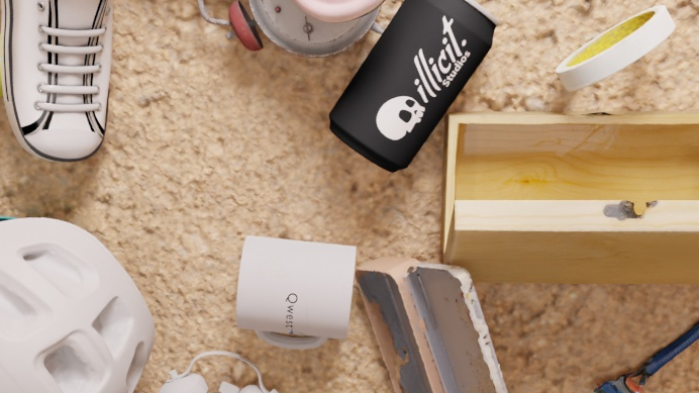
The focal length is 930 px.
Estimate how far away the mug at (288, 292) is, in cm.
83.5
